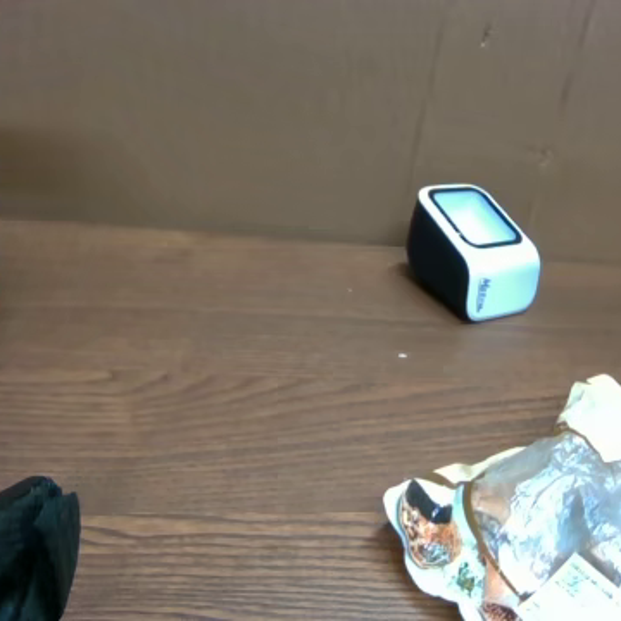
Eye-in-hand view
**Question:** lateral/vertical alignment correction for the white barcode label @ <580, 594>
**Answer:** 11.0 cm right and 15.0 cm down

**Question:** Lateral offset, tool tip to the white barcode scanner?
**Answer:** 12.1 cm right

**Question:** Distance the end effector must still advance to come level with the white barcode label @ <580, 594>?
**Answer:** 9.7 cm

